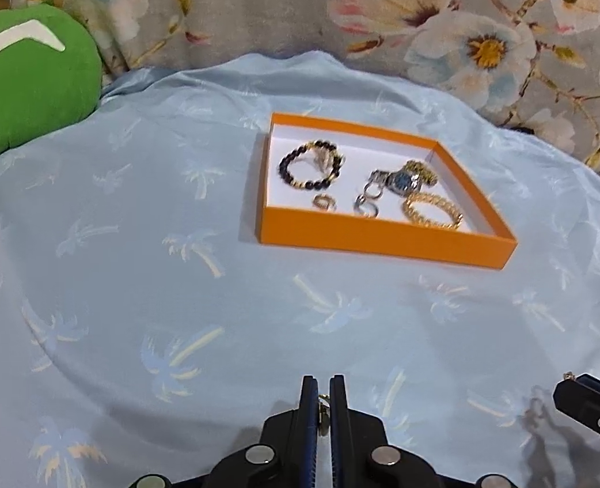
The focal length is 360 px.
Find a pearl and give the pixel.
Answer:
[323, 409]

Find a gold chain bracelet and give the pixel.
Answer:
[433, 211]

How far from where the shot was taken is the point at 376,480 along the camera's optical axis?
62mm

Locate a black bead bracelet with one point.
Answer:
[312,166]

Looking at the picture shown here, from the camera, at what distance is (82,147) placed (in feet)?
1.086

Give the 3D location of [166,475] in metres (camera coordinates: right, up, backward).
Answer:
(-0.058, -0.094, -0.117)

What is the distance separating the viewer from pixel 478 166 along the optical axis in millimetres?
428

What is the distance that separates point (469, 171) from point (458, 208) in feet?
0.385

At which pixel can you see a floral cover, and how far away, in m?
(439, 6), 0.422 m

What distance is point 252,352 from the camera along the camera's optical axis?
0.577 feet

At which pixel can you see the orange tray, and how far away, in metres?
(381,245), 0.252 metres

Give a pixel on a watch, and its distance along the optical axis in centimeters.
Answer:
(398, 182), 33.9 centimeters

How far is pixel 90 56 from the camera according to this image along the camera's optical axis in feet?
1.407

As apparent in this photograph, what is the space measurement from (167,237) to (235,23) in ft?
1.325

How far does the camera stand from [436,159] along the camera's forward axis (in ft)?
1.338

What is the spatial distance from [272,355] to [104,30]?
0.586 metres

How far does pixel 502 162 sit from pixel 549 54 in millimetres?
257

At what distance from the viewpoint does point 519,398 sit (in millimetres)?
170

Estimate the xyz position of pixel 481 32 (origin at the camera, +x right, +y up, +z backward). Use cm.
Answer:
(27.2, 34.7, -43.5)

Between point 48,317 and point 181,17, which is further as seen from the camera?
point 181,17

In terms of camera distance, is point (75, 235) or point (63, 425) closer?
point (63, 425)

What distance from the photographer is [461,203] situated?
1.135 feet

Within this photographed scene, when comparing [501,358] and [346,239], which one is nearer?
[501,358]
